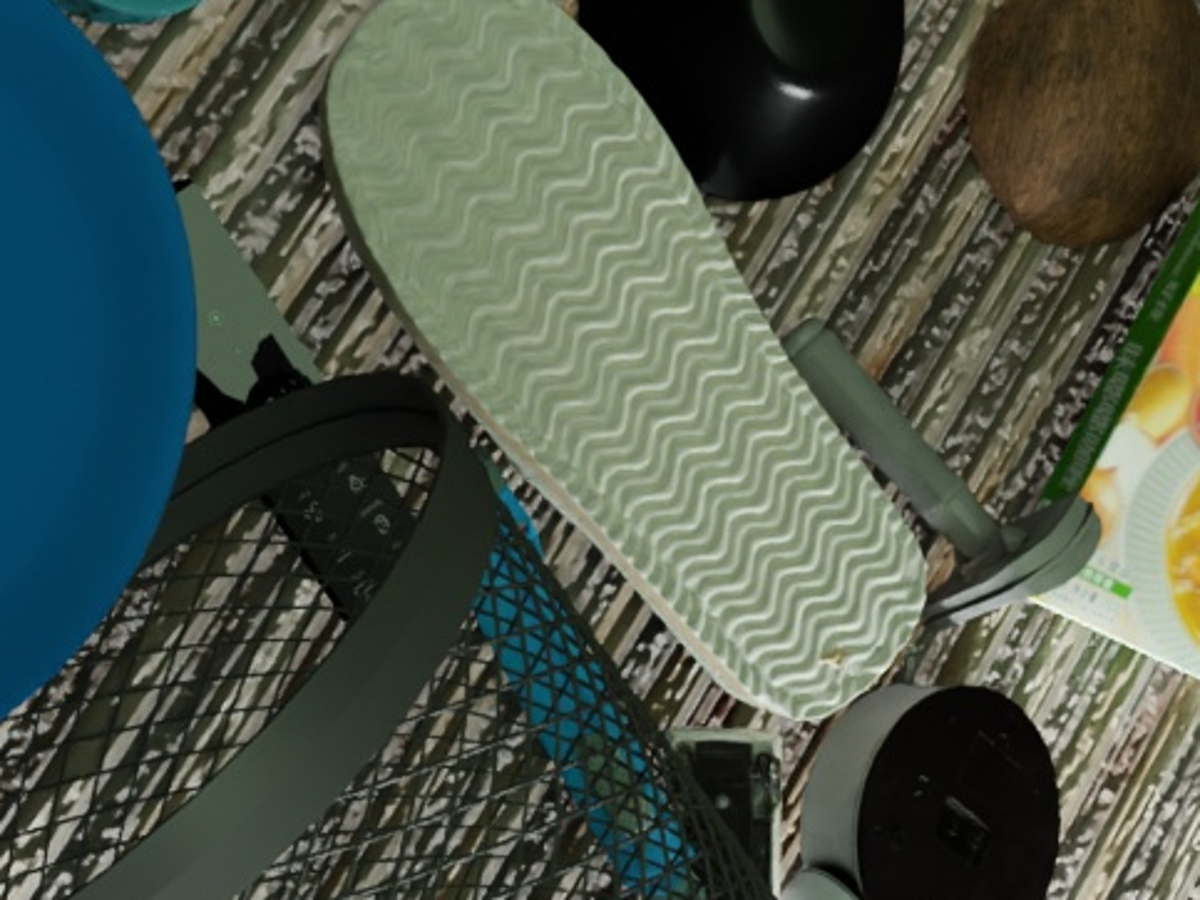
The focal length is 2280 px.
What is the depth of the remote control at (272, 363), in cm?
68.3
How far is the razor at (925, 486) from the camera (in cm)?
75.7
